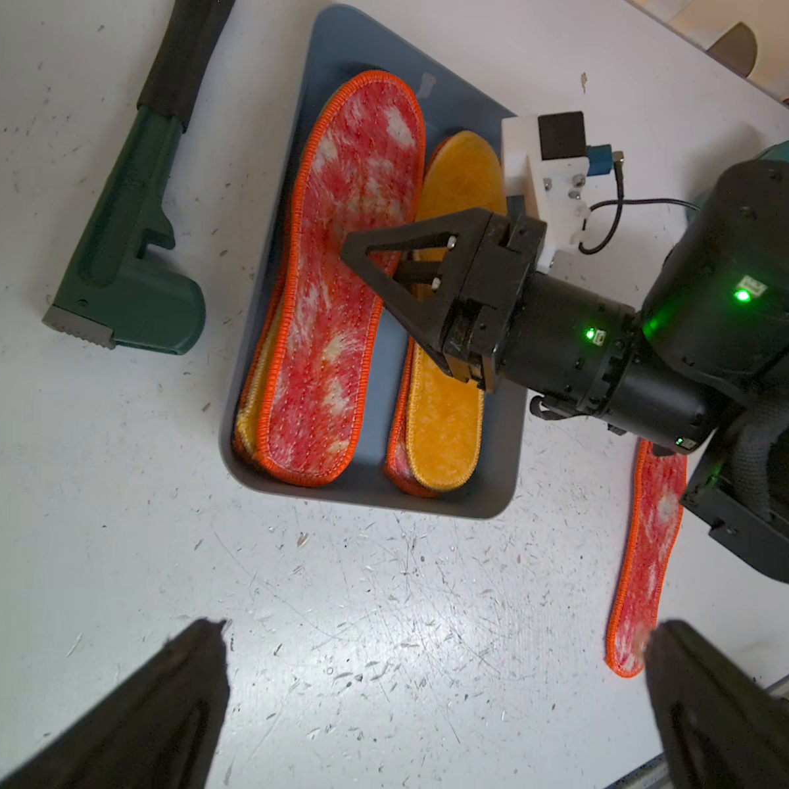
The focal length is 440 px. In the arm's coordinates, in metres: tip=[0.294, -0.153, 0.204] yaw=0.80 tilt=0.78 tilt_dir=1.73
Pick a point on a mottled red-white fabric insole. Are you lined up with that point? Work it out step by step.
Mottled red-white fabric insole: at (357, 187)
Where the gripper would land if it went straight down: (274, 524)
Gap right in the picture ≈ 0.032 m
Gap up in the picture ≈ 0.190 m
Picture right, in the arm's axes = (cos(yaw), sin(yaw)) = (cos(0.80), sin(0.80)) = (0.697, 0.717)
Picture up, in the arm's axes = (-sin(yaw), cos(yaw)) = (-0.717, 0.697)
Move = gap right * picture right + gap up * picture up = 0.032 * (0.697, 0.717) + 0.190 * (-0.717, 0.697) = (-0.114, 0.155) m
Target = tip + move = (0.294, -0.153) + (-0.114, 0.155) = (0.180, 0.002) m
Length of the move = sqrt((-0.114)^2 + 0.155^2) = 0.192 m
Lined up (within 0.02 m)? 0.192 >= 0.02, so no
